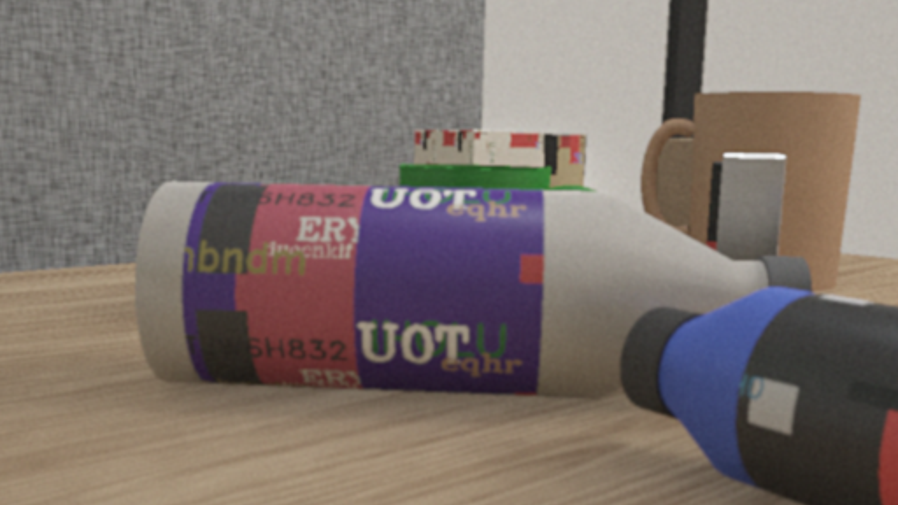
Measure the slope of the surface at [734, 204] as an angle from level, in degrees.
90
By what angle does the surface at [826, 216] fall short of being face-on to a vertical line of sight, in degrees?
88
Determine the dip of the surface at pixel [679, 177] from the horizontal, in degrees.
90
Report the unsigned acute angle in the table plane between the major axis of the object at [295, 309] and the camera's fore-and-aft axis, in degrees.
87
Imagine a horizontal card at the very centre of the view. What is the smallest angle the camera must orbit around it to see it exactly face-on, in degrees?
83
